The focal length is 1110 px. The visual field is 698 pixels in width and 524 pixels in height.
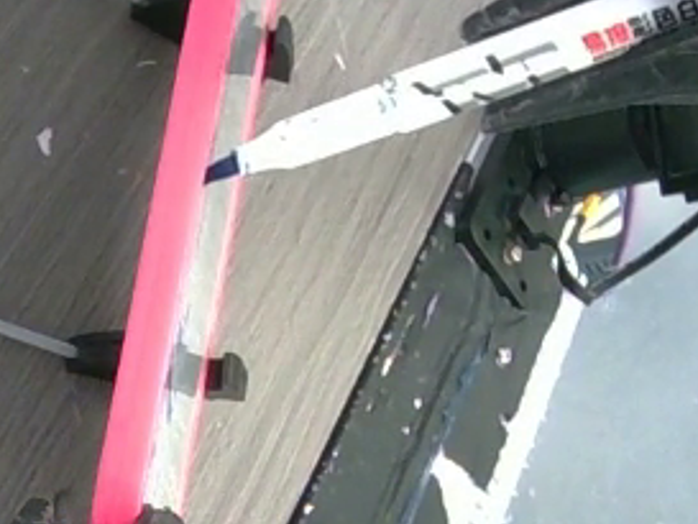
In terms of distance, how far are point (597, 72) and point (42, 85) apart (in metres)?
0.256

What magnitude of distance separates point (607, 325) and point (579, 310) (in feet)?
0.105

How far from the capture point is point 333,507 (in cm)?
50.3

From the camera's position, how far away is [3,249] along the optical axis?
387 mm

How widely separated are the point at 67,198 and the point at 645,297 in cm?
45.0

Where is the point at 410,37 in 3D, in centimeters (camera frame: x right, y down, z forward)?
(2.7, -11.3, 59.8)

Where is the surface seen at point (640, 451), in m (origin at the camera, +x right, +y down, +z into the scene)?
(0.176, 0.119, 0.727)

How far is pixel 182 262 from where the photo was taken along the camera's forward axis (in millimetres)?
145

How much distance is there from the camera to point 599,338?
2.309 ft

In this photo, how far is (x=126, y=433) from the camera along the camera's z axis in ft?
0.444

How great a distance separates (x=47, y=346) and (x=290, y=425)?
0.133 meters

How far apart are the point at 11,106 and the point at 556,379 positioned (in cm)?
37.6

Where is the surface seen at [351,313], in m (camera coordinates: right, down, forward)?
(-0.001, 0.025, 0.533)

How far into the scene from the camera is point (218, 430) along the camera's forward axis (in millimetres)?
456

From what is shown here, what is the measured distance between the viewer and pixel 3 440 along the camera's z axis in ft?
1.227

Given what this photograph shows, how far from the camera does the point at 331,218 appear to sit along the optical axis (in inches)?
20.90

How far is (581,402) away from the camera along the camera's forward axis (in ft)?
2.224
